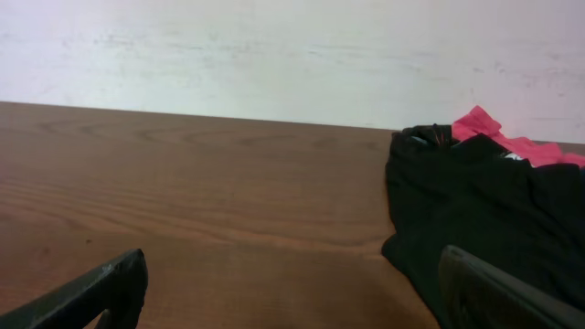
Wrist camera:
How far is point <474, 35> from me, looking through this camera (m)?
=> 0.497 m
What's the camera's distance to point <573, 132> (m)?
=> 0.557 m
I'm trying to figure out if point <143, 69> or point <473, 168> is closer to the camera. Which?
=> point <473, 168>
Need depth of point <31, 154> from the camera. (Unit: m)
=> 0.468 m
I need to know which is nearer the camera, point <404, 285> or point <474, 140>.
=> point <404, 285>
